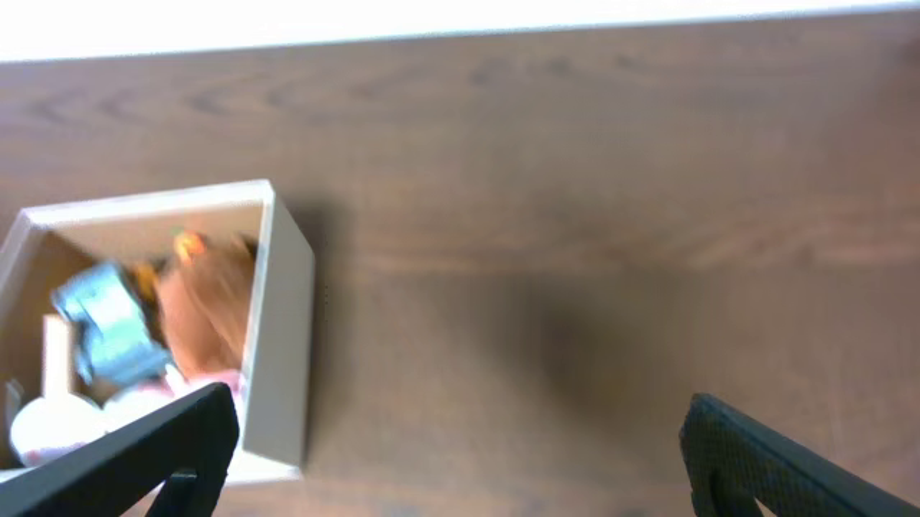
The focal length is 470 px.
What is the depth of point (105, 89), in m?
0.560
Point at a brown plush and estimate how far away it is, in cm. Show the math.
Pixel: (206, 282)
Opposite edges: (205, 250), (205, 374)
Size in the image = 374 - 250 = 124 px
Real size ≈ 8.8 cm
Distance = focal length · real size / size in the image = 470 · 8.8 / 124 = 33.4 cm
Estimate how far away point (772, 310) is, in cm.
37.3
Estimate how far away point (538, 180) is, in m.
0.452
